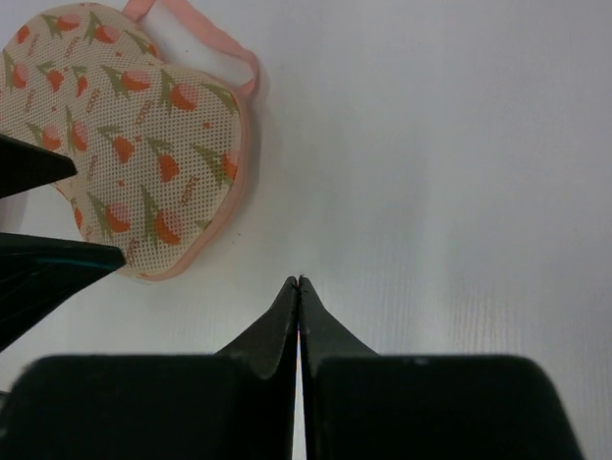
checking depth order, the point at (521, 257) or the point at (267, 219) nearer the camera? The point at (521, 257)
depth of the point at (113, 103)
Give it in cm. ~30.4cm
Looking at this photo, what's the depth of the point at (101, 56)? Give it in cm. ~32.6cm
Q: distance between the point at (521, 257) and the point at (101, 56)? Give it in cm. ~36.6cm
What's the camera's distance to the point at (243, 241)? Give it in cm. ~31.8cm
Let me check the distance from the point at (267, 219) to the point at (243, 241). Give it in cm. ~2.8cm
